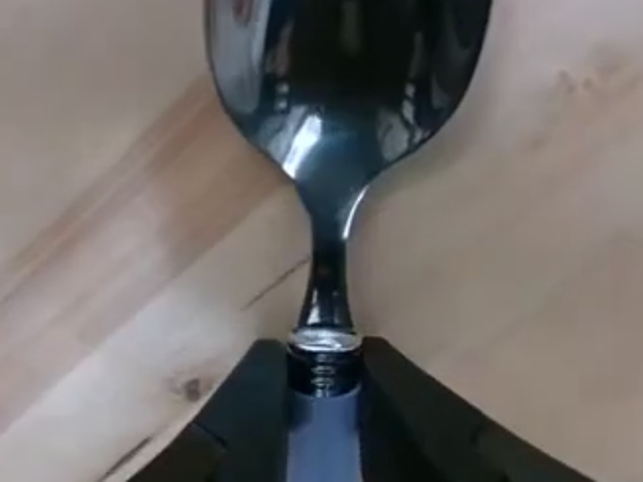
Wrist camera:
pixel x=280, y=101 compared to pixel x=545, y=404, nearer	Pixel x=280, y=101.
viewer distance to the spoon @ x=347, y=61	7.9 centimeters.
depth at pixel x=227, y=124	8.5 centimeters.
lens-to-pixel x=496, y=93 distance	8.6 centimeters.
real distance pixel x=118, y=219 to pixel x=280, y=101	3.0 centimeters.
